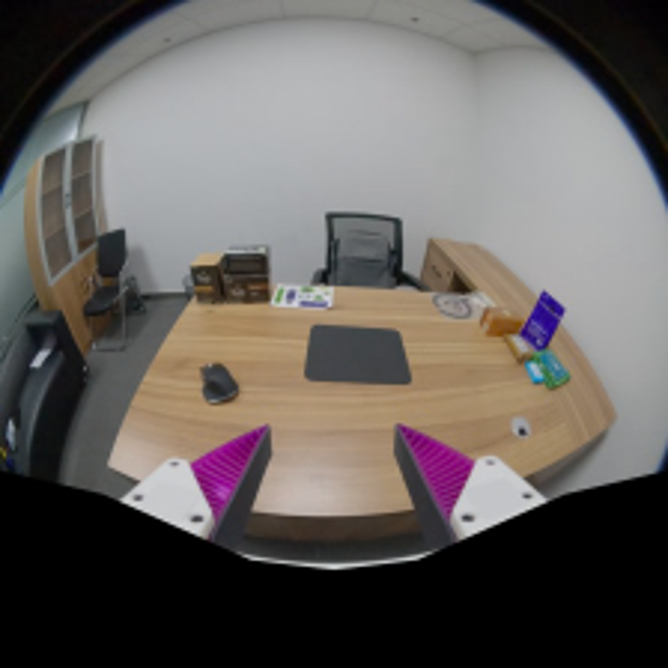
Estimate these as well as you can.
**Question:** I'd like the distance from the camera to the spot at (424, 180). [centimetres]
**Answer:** Around 163.8 cm.

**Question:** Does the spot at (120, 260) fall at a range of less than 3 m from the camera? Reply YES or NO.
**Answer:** YES

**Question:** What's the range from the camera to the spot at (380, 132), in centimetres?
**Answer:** Close to 141.8 cm.

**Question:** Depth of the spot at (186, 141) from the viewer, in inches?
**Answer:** I'd estimate 51.7 in.

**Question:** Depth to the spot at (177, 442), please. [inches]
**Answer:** The camera is 16.5 in from the spot at (177, 442).

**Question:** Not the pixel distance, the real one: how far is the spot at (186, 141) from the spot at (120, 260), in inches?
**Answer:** It's about 42.1 in.

